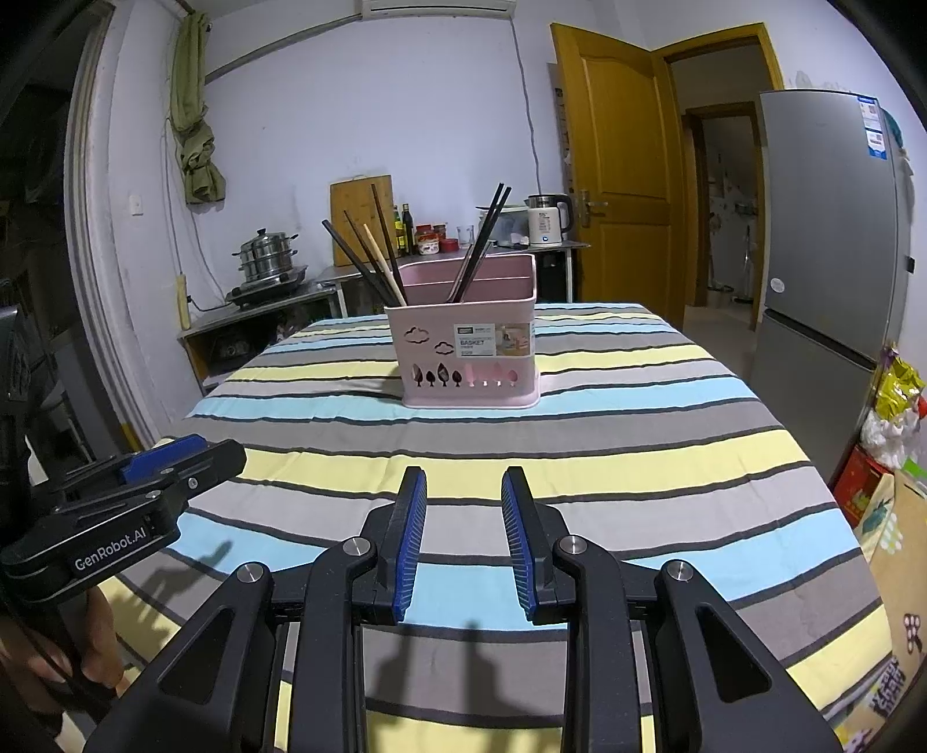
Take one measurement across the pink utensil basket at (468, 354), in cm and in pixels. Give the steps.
True size ≈ 13.6 cm
Opposite edges: (392, 335), (532, 330)
Size in pixels = √((532 − 392)² + (335 − 330)²) = 140 px
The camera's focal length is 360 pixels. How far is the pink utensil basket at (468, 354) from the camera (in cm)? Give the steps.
Depth = focal length × true size ÷ size in pixels = 360 × 13.6 ÷ 140 = 35.0 cm
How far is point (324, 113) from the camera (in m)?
1.301
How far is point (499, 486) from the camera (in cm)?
25.9
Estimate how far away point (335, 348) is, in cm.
55.2
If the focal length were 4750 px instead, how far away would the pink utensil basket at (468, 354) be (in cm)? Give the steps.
Depth = focal length × true size ÷ size in pixels = 4750 × 13.6 ÷ 140 = 461.4 cm
